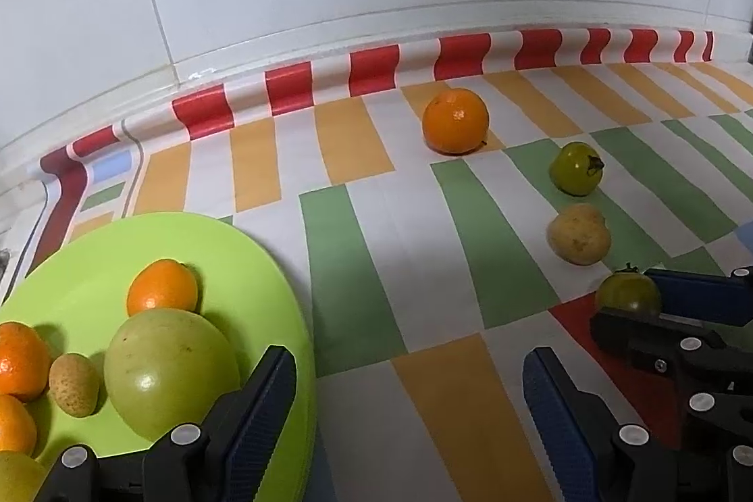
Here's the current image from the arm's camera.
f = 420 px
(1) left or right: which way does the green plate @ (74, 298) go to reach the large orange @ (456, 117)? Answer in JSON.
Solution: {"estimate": "right"}
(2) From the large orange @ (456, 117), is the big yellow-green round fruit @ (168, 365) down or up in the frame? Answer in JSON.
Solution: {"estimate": "down"}
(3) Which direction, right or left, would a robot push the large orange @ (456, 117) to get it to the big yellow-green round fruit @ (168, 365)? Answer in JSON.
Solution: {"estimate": "left"}
